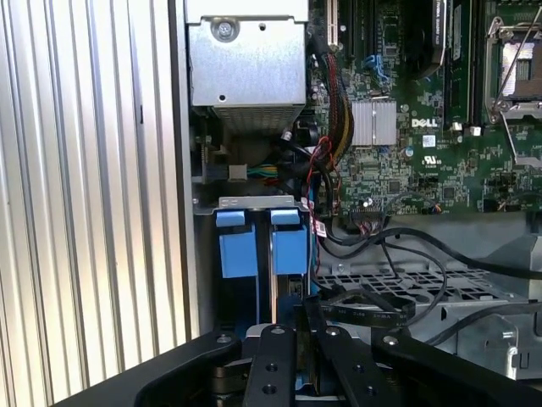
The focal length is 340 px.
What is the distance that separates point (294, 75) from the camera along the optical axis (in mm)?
182

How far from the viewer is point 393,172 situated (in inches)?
13.28

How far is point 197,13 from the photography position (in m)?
0.175

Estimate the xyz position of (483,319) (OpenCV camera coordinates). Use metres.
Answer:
(0.154, 0.080, 0.240)

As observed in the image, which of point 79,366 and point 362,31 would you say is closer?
point 362,31

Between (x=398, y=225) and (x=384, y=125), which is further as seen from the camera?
(x=398, y=225)

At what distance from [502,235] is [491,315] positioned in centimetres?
17.1

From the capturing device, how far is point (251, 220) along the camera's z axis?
0.203m

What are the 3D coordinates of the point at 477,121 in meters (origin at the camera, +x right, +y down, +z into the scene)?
(0.202, -0.084, 0.325)

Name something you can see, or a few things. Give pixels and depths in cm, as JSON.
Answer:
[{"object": "motherboard", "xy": [421, 124], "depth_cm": 33.4}, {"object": "circuit board", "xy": [407, 162], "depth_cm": 33.8}]

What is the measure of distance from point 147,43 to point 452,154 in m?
0.330

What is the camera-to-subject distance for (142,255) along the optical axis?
0.353m

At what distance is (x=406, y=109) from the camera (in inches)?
12.99

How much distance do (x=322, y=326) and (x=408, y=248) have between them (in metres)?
0.280

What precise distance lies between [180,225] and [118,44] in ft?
0.825

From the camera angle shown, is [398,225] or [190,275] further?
[398,225]

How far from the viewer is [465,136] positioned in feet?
1.107

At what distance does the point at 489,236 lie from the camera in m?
0.362
